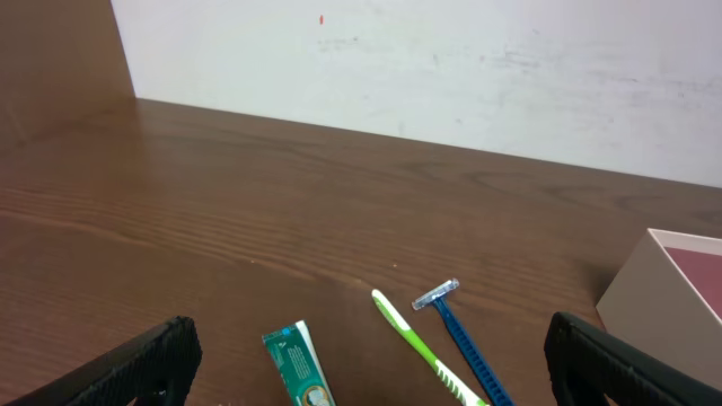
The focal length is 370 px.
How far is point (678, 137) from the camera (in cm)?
53.0
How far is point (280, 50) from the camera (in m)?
0.575
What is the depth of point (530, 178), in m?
0.533
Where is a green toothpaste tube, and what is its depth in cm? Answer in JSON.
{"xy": [289, 344], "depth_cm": 26.4}
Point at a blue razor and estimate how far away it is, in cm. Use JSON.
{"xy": [492, 387], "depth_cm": 25.2}
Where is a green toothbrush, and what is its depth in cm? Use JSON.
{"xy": [459, 389], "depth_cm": 24.5}
